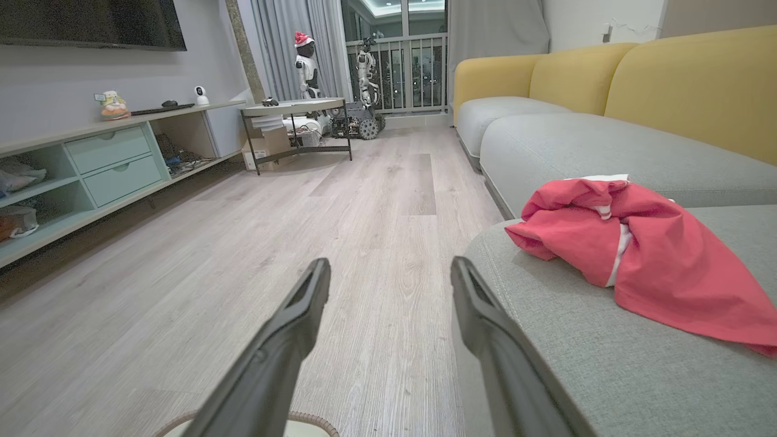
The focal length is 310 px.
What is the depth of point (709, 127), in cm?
95.2
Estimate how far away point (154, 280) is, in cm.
111.9
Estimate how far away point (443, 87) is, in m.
3.825
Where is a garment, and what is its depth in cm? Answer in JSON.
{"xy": [683, 281], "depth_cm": 27.8}
